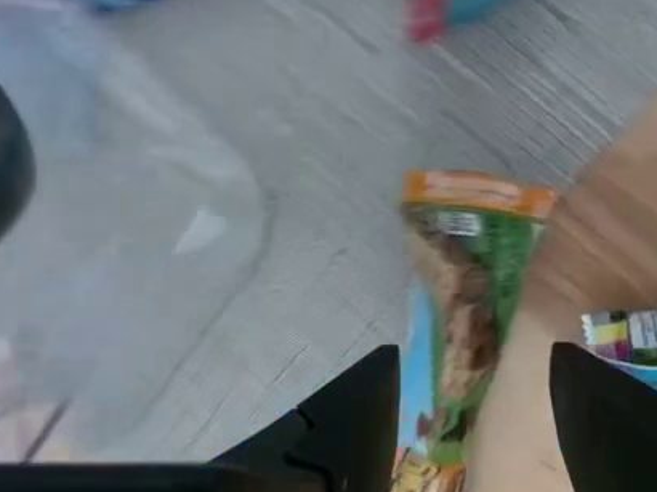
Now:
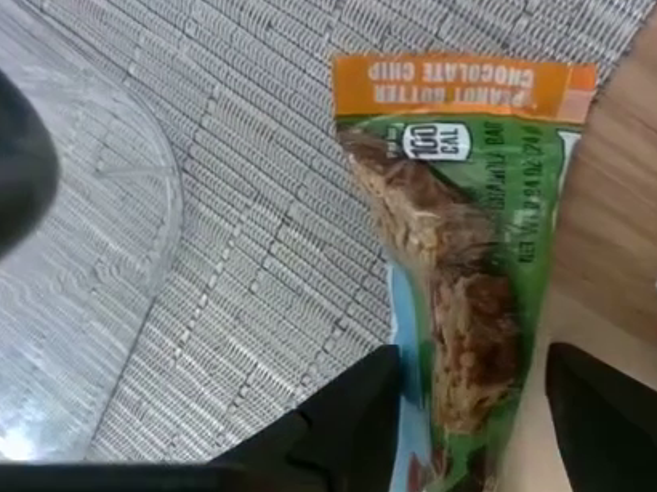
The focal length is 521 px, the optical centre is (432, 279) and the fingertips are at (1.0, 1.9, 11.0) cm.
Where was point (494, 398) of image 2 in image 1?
[478, 377]
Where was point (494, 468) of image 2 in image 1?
[473, 420]
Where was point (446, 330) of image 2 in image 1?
[454, 336]
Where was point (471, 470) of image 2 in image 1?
[460, 421]
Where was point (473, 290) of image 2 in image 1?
[473, 313]
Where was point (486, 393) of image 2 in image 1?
[474, 374]
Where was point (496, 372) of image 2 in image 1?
[481, 362]
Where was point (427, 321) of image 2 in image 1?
[441, 329]
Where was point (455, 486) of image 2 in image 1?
[449, 431]
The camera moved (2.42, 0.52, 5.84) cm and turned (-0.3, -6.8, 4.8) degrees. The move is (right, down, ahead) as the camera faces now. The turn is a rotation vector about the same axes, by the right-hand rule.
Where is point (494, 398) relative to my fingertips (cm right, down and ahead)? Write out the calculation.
Match in image 1: (478, 377)
Lens distortion: small
Corrected for the turn = (478, 377) rotated by (0.3, 6.8, -4.8) degrees = (549, 369)
Shift in x = 549 - 494 = 55 px
Pixels from centre = 549 - 432 = 117 px
Depth = (focal length * move right - pixels from centre * move ahead) / shift = (521 * 2.42 - 117 * 5.84) / 55 = (1260.82 - 683.28) / 55 = 577.54 / 55 = 10.5 cm
Right of the camera = (x - centre x) * depth / focal length = (494 - 432) * 10.5 / 521 = 1.2 cm
Down from the camera = (y - centre y) * depth / focal length = (398 - 279) * 10.5 / 521 = 2.4 cm
From the fingertips = (right, down, depth) - fingertips = (1.2, 2.4, 10.5) - (1.0, 1.9, 11.0) = (0.2, 0.5, -0.5) cm
Would closing now pinch that exact spot? yes
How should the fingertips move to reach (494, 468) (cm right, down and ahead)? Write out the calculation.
Match in image 1: (473, 420)
Lens distortion: small
Corrected for the turn = (473, 420) rotated by (0.3, 6.8, -4.8) degrees = (548, 413)
Shift in y = 413 - 468 = -55 px
Pixels from centre = 413 - 279 = 134 px
Depth = (focal length * move down - pixels from centre * move ahead) / shift = (521 * 0.52 - 134 * 5.84) / (-55) = (270.92 - 782.56) / (-55) = -511.64 / (-55) = 9.3 cm
Right of the camera = (x - centre x) * depth / focal length = (494 - 432) * 9.3 / 521 = 1.1 cm
Down from the camera = (y - centre y) * depth / focal length = (468 - 279) * 9.3 / 521 = 3.4 cm
From the fingertips = (right, down, depth) - fingertips = (1.1, 3.4, 9.3) - (1.0, 1.9, 11.0) = (0.1, 1.5, -1.7) cm
Would closing now pinch that exact spot? yes
